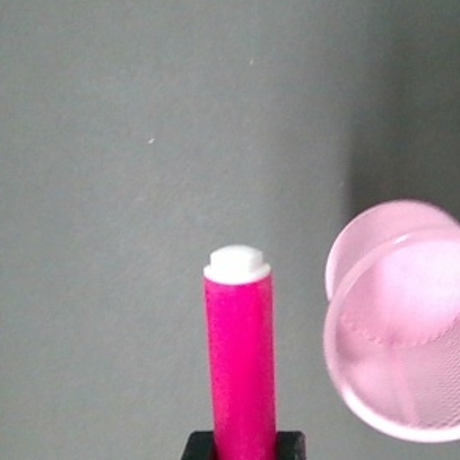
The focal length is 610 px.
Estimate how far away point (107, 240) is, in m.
0.330
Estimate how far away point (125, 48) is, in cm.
30.6
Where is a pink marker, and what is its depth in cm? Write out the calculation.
Position in the image: (238, 273)
Edges: (215, 441), (275, 439)
Size in pixels = √((275 − 215)² + (441 − 439)²) = 60 px
Physical size ≈ 1.4 cm
Distance = focal length × physical size / size in pixels = 610 × 1.4 / 60 = 14.2 cm
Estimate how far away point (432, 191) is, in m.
0.318
